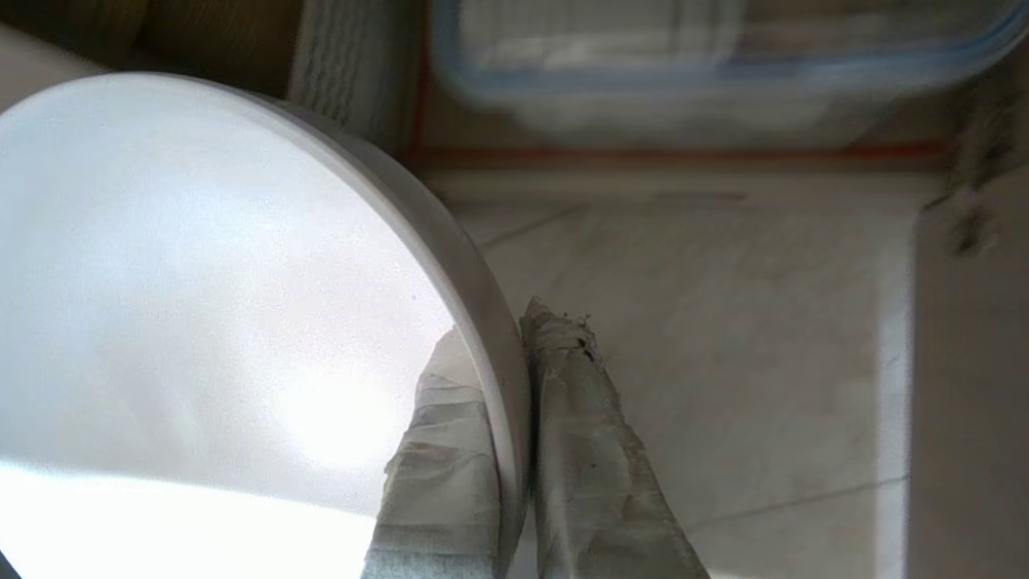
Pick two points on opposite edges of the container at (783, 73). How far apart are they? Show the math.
True size ≈ 27.1 cm
Endpoints: (437, 73), (977, 73)
Apparent size = 977 − 437 = 540 px
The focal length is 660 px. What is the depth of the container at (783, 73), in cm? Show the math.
Distance = focal length × true size / apparent size = 660 × 27.1 / 540 = 33.1 cm
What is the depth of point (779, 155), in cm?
50.1
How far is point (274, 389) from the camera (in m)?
0.147
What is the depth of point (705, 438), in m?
0.633
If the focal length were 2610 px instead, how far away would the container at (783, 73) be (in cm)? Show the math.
Distance = focal length × true size / apparent size = 2610 × 27.1 / 540 = 131.0 cm
